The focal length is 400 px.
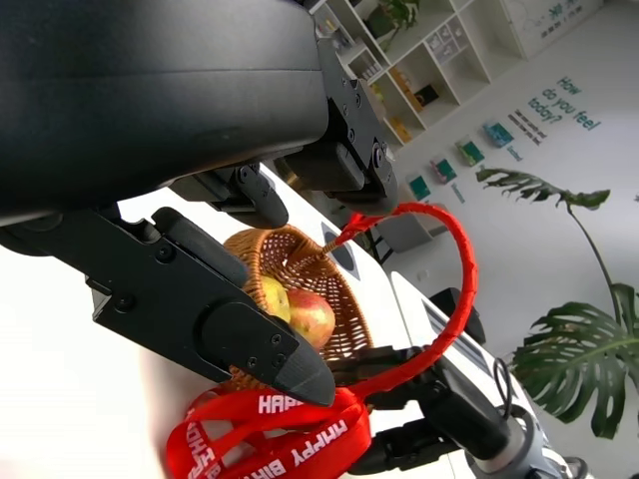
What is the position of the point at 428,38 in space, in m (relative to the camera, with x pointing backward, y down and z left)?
(-3.660, -1.876, -0.969)

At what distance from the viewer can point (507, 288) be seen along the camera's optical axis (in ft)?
9.219

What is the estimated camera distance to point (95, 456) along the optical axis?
22.3 centimetres

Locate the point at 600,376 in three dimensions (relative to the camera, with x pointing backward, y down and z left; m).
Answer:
(-1.320, 0.463, -0.930)

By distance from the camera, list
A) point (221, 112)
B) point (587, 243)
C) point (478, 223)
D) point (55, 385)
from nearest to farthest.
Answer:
point (221, 112)
point (55, 385)
point (587, 243)
point (478, 223)

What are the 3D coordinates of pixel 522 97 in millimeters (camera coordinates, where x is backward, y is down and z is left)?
(-3460, -1256, -1744)

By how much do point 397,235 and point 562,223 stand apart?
1.156 meters

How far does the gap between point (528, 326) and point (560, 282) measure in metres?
0.362

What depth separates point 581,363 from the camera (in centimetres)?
133.5

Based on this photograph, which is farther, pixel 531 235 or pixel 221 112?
pixel 531 235

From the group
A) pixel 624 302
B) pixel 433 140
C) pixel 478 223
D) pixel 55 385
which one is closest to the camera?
pixel 55 385

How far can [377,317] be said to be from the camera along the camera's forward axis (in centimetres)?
66.4

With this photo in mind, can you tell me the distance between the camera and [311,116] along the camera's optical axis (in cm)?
9.0

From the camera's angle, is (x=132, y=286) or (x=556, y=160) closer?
(x=132, y=286)

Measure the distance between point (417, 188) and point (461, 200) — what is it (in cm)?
49.5

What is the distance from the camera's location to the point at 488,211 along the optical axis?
124.91 inches

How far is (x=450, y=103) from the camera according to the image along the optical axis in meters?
3.967

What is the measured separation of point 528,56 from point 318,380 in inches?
171.95

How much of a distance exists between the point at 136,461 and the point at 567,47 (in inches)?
168.37

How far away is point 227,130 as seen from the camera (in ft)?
0.227

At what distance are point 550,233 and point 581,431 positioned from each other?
1.282 meters

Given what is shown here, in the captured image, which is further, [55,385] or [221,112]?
[55,385]

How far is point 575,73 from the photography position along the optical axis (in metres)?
3.238
